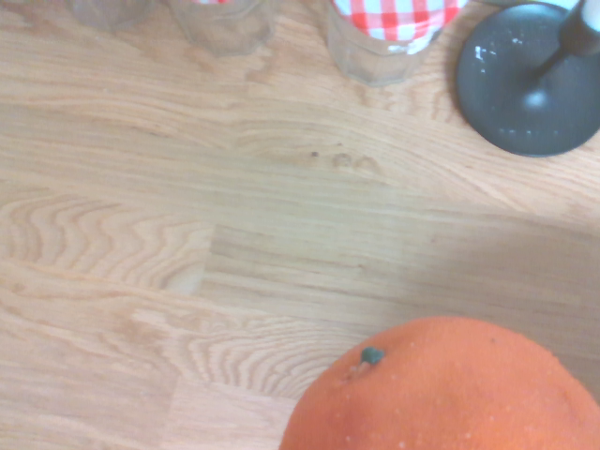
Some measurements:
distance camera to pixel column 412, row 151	38 cm
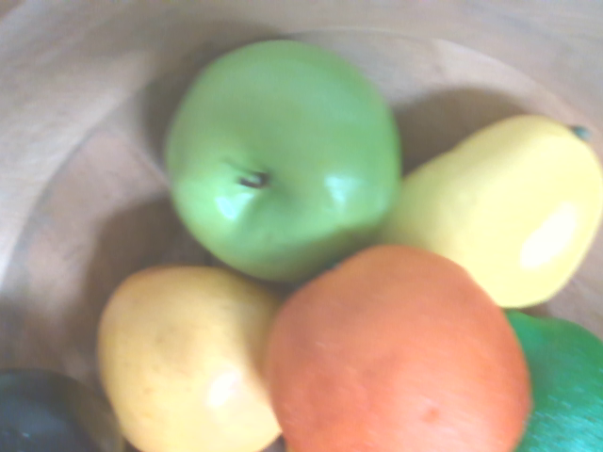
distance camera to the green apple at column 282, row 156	17 cm
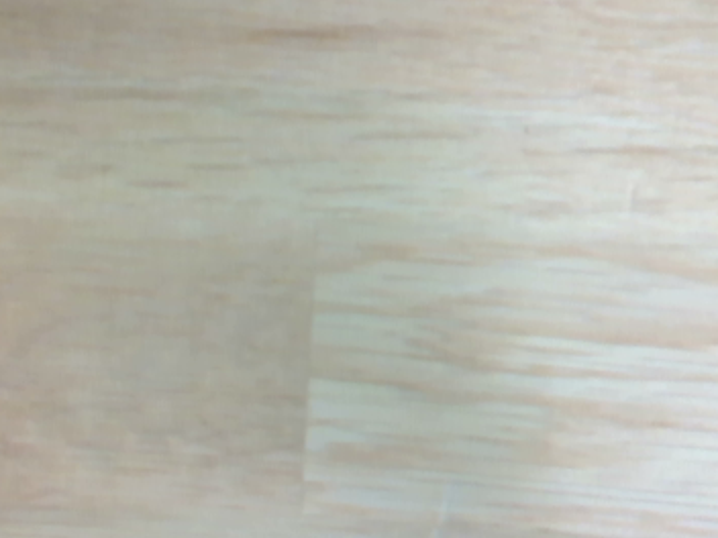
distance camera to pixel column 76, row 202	20 cm
